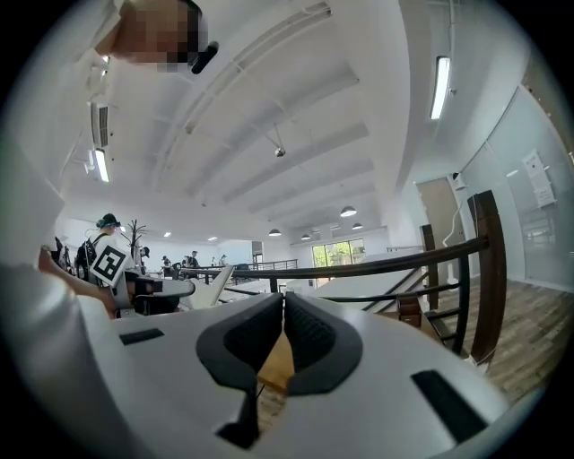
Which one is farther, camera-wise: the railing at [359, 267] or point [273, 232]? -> point [273, 232]
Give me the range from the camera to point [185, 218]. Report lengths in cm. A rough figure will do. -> 504 cm
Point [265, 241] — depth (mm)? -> 6237 mm
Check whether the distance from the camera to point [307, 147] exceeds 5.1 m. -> no
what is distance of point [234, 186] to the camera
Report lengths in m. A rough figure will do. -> 4.82 m
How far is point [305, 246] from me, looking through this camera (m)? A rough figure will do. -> 6.90 m
